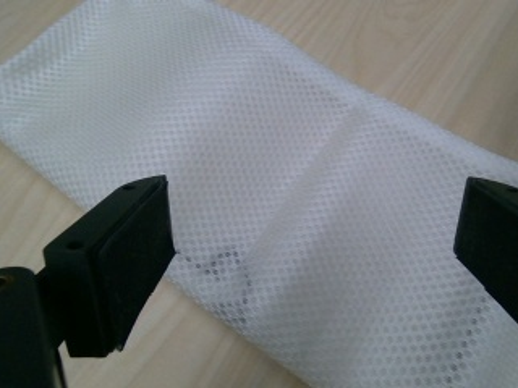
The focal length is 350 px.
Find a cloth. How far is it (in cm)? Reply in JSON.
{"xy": [157, 86], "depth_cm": 22.2}
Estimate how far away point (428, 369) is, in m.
0.164
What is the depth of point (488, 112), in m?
0.210
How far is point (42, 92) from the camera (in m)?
0.223
